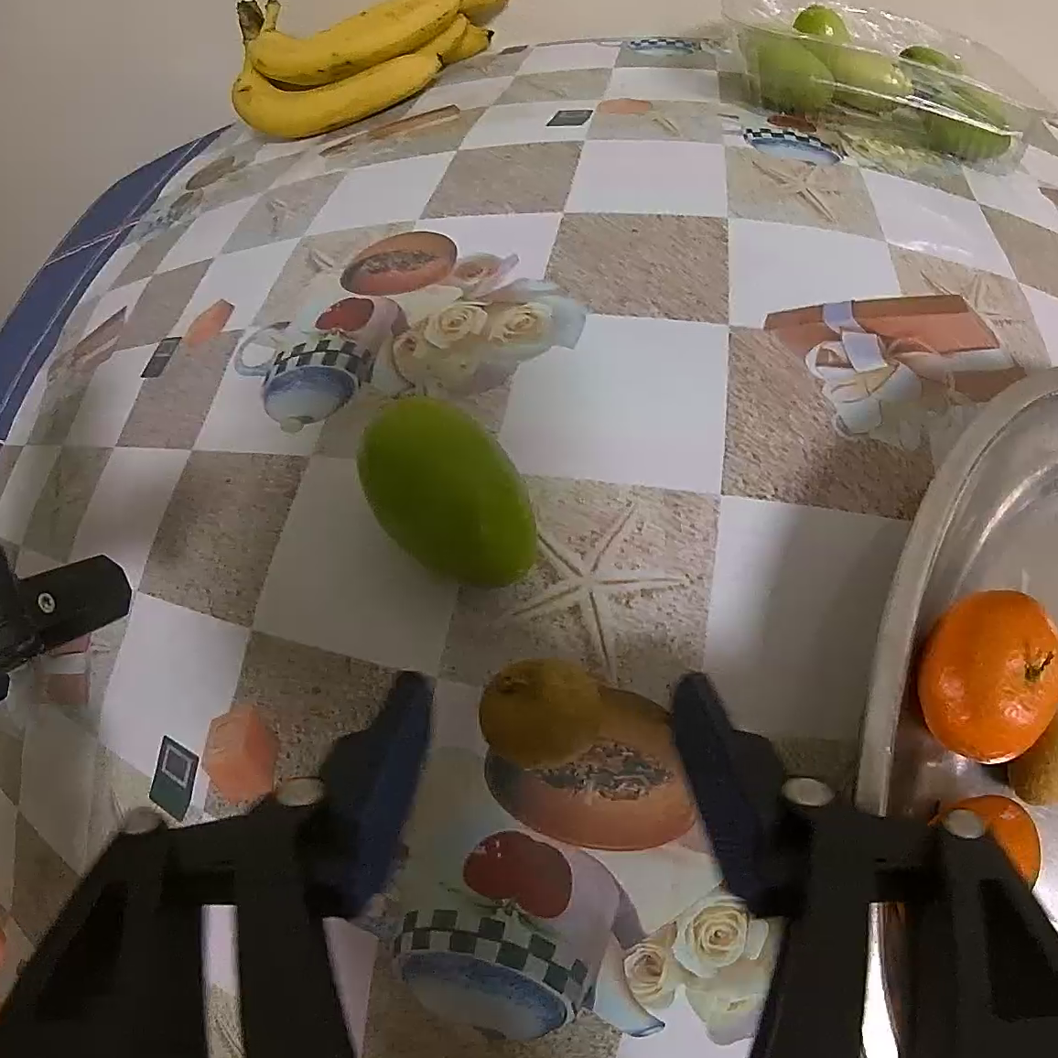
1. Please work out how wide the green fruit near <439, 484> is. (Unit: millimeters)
34
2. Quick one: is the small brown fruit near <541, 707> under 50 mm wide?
yes
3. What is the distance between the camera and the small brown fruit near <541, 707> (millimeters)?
115
